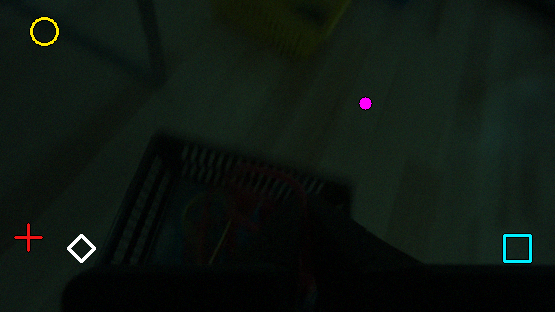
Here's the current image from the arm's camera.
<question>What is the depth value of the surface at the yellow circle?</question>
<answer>27.3 centimeters</answer>
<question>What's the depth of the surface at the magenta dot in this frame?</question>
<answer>33.7 centimeters</answer>
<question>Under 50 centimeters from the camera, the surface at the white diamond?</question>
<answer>yes</answer>
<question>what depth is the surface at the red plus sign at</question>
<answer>20.3 centimeters</answer>
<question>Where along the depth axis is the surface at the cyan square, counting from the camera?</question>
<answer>30.2 centimeters</answer>
